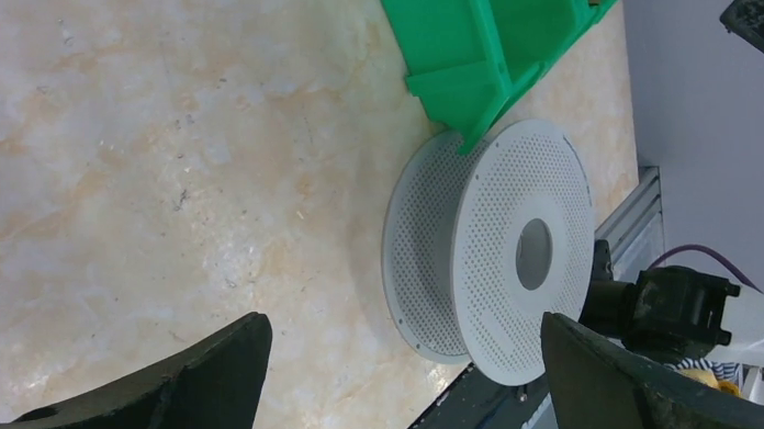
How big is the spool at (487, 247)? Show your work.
Real size ≈ 15.3 cm
Endpoints: (479, 368), (495, 138)
Size in the image = √((495 - 479)² + (368 - 138)²) = 231 px
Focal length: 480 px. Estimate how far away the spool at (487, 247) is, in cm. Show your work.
Depth = focal length · real size / size in the image = 480 · 15.3 / 231 = 31.8 cm
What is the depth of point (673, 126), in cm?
67.2
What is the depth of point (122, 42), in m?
0.212
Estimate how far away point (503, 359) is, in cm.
34.0
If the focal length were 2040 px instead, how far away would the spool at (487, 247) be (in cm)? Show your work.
Depth = focal length · real size / size in the image = 2040 · 15.3 / 231 = 135.1 cm
